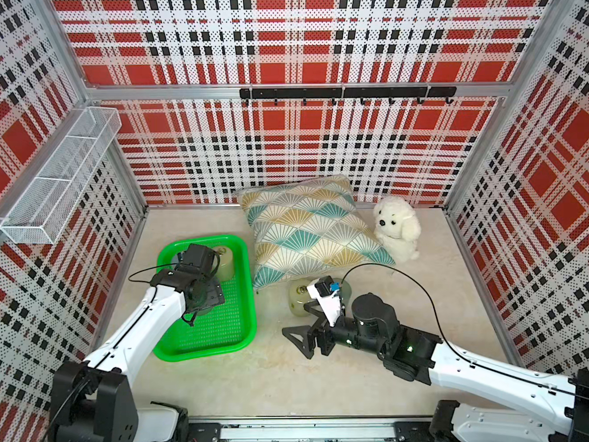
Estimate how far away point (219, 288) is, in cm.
80.4
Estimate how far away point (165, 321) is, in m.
0.537
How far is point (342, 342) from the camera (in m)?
0.639
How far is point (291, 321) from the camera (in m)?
0.951
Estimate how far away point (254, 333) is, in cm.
84.3
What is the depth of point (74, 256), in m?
0.892
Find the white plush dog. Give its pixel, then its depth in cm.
(397, 224), 93.7 cm
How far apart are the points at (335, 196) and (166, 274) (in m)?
0.618
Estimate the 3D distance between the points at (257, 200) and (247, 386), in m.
0.552
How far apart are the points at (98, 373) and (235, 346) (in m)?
0.398
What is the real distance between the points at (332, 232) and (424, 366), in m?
0.485
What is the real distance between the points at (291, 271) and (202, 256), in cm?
31.7
